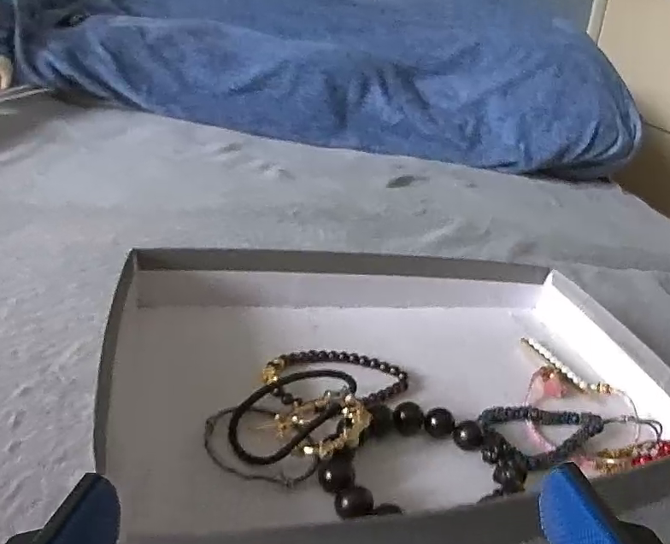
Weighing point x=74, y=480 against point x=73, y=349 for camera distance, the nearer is point x=74, y=480.
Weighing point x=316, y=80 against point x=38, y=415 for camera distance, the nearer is point x=38, y=415.
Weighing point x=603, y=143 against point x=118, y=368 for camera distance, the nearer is point x=118, y=368.
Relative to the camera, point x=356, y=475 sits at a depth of 204mm.
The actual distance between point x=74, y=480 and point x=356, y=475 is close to 114mm.
